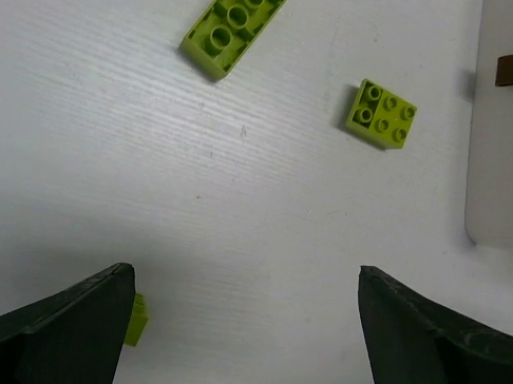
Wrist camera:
If the picture were reflected across its vertical centre line, is the square brick near column 381, row 114 then to the left or right of the long brick near column 235, row 21?
Answer: left
Between the claim that the long brick near column 235, row 21 is further left than the square brick near column 381, row 114 and the claim that the square brick near column 381, row 114 is further left than the long brick near column 235, row 21, which is correct, the second claim or the first claim?
Answer: the first claim
Treating the picture as a map oriented with south at the top, which is further south: the square brick near column 381, row 114 or the long brick near column 235, row 21?
Answer: the long brick
